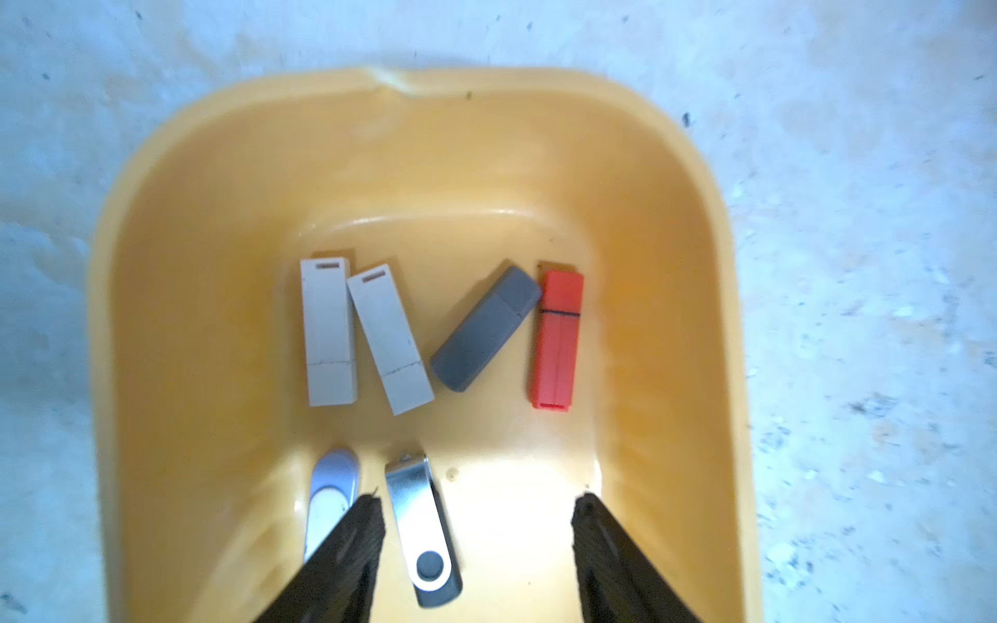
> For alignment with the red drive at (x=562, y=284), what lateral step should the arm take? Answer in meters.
Right 0.032 meters
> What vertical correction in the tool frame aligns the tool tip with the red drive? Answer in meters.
Up 0.032 meters
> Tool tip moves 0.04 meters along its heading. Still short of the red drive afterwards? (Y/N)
Y
